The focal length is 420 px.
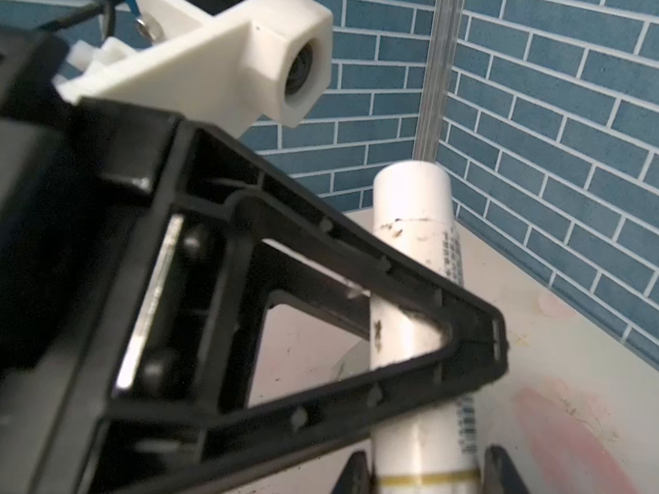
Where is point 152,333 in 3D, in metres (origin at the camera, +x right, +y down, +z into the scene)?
(-0.027, 0.013, 0.075)

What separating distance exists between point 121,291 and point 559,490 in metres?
0.38

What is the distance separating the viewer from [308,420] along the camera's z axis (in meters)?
0.08

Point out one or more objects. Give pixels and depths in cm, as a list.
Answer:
- white glue stick [418, 242]: 10.5 cm

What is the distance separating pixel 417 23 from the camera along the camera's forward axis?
64.7 cm

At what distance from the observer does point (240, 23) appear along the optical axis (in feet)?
0.42

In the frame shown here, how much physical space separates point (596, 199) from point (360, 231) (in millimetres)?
531

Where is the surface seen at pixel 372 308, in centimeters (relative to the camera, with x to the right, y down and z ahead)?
(1.2, 1.5, 10.8)

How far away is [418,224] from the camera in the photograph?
0.11 m

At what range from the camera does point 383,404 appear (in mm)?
83

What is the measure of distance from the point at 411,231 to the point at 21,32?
3.14 inches

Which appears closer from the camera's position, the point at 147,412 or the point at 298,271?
the point at 147,412

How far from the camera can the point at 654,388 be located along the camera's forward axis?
1.335 ft

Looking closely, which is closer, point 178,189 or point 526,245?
point 178,189

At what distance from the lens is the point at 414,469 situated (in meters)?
0.09

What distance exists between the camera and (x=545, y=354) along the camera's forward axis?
44.7 cm

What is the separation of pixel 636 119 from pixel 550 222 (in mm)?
179

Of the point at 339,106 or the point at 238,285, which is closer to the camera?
the point at 238,285
